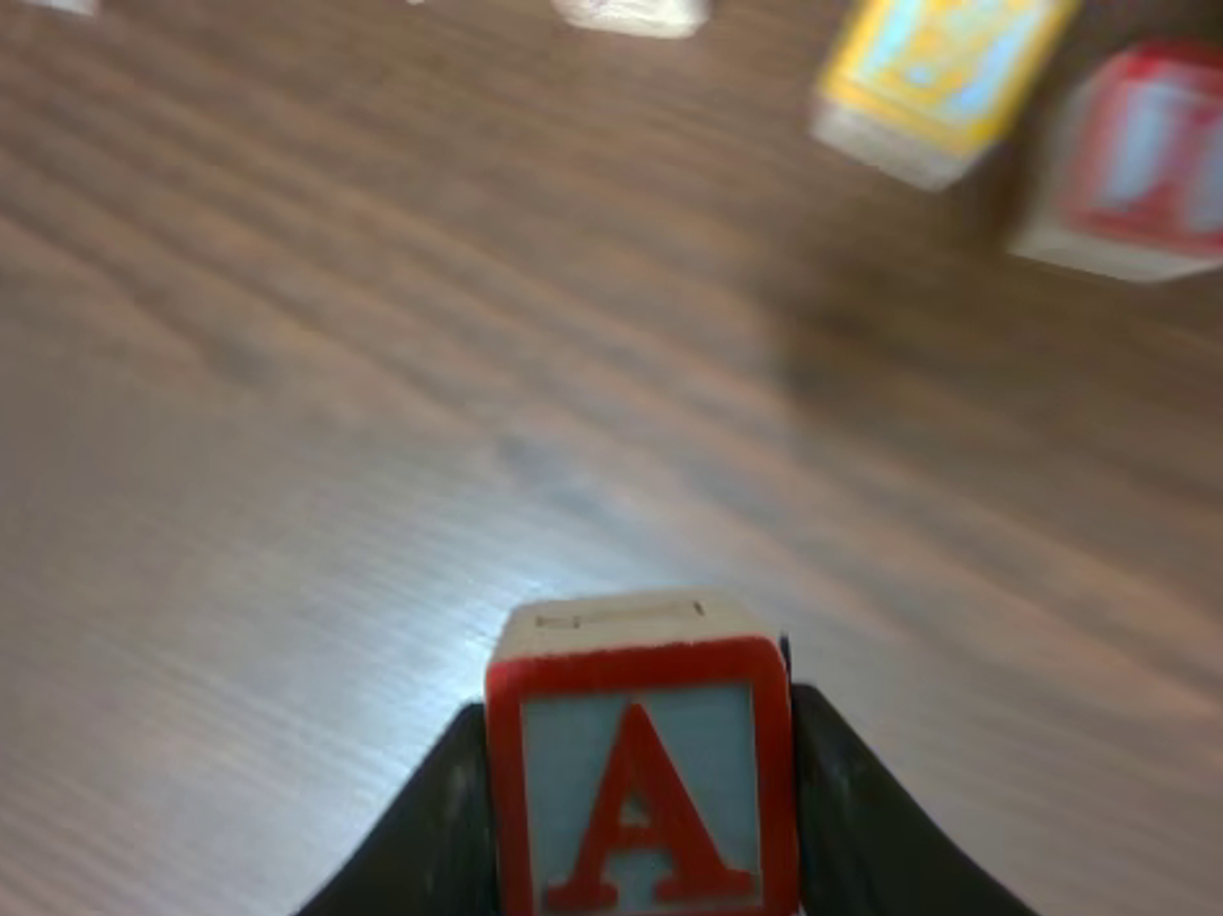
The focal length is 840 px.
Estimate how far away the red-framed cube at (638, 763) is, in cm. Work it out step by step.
Real size ≈ 2.9 cm
Opposite edges: (492, 771), (789, 756)
Size in the image = √((789 − 492)² + (771 − 756)²) = 297 px
Distance from the camera = focal length × real size ÷ size in the image = 840 × 2.9 ÷ 297 = 8.2 cm
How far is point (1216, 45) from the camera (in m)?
0.16
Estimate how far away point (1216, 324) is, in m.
0.16
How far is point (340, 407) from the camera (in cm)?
20.3
